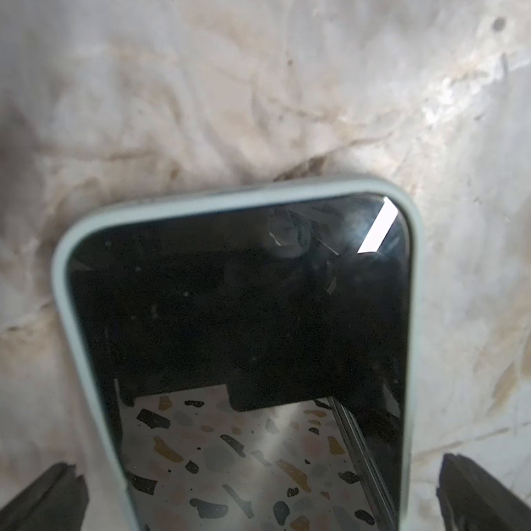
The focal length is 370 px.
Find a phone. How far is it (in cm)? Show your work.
Pixel: (233, 302)
Edges: (81, 381), (409, 381)
Size in the image = 409 − 81 = 328 px
Physical size ≈ 7.8 cm
Distance from the camera = focal length × physical size / size in the image = 370 × 7.8 / 328 = 8.8 cm
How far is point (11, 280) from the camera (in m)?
0.078
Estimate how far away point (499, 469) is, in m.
0.114
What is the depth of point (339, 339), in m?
0.087
